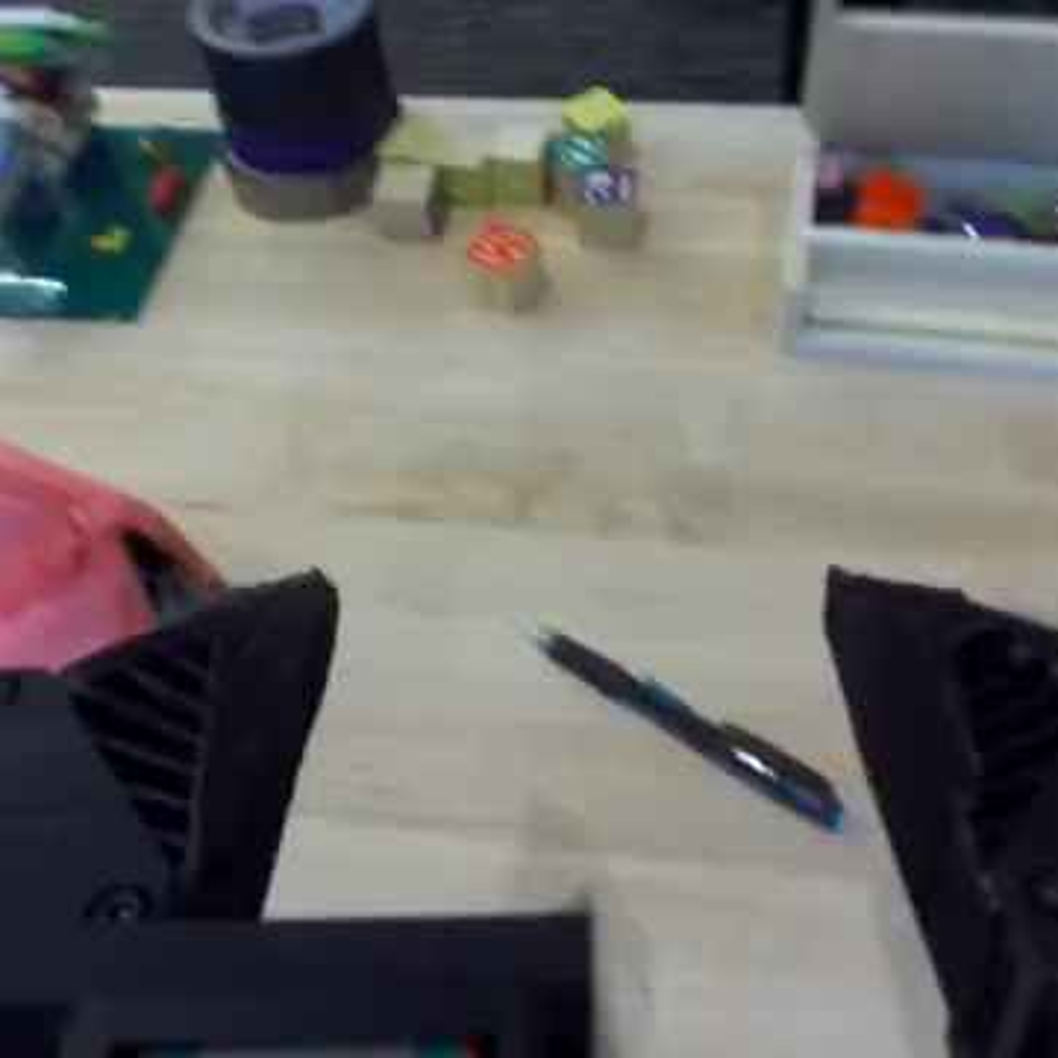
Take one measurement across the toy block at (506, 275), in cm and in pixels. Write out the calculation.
True size ≈ 4.2 cm
Endpoints: (506, 224), (506, 310)
Size in the image = 310 - 224 = 86 px
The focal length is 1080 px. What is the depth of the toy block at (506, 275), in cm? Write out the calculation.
Distance from the camera = focal length · true size / size in the image = 1080 · 4.2 / 86 = 52.7 cm
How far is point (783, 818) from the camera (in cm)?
39.5
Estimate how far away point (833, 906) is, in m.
0.377
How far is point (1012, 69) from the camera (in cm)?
48.3
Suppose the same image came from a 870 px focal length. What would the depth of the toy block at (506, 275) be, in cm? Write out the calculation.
Distance from the camera = focal length · true size / size in the image = 870 · 4.2 / 86 = 42.5 cm
